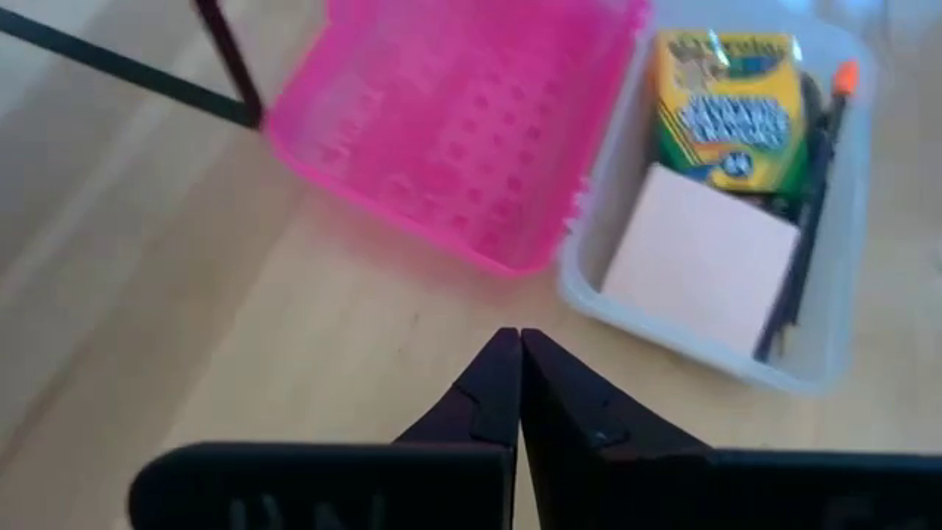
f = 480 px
### What does the yellow-green crayon box at (730, 103) measure across, in inches?
Approximately 2.9 inches

### How far away does the yellow-green crayon box at (730, 103) sit from the point where this was shot, in inches?
Approximately 9.6 inches

